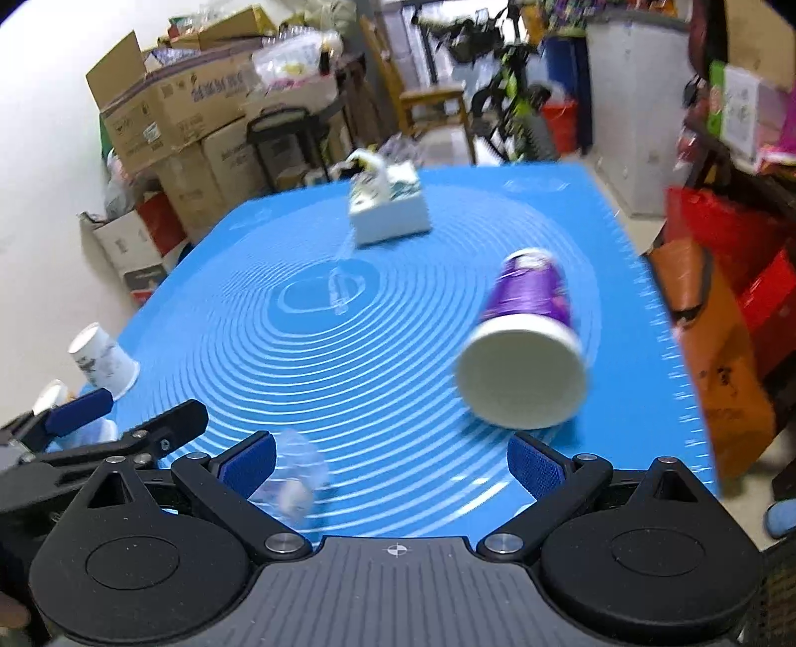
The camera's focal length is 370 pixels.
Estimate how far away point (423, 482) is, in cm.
22.1
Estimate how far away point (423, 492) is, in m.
0.217
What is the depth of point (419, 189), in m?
0.408
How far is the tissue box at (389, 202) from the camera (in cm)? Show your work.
True span ≈ 8.6 cm
Opposite edges: (348, 211), (422, 195)
Span in pixels = √((422 - 348)² + (211 - 195)²) = 76 px
Depth = focal length · true span / span in pixels = 370 · 8.6 / 76 = 41.9 cm
